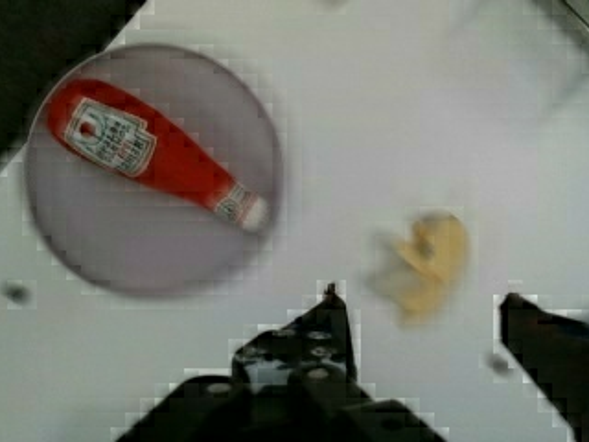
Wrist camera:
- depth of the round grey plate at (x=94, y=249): 56.8 cm
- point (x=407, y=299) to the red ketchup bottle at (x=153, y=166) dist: 27.5 cm
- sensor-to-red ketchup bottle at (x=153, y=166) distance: 52.8 cm
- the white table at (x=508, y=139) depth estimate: 56.2 cm
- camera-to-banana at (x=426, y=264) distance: 56.1 cm
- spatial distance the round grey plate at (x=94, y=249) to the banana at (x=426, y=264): 32.7 cm
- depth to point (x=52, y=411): 57.3 cm
